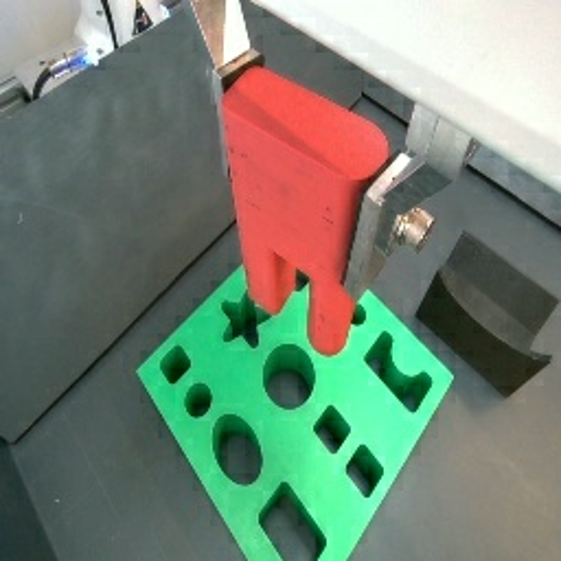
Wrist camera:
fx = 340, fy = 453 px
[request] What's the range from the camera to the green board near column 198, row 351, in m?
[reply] about 0.358 m
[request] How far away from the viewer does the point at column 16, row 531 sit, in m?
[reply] about 0.300 m
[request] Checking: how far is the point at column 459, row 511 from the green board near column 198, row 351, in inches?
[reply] about 11.3 in
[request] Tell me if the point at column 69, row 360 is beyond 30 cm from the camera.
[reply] yes
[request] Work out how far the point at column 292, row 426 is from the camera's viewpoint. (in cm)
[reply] about 32.5 cm
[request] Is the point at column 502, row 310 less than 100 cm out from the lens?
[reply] yes
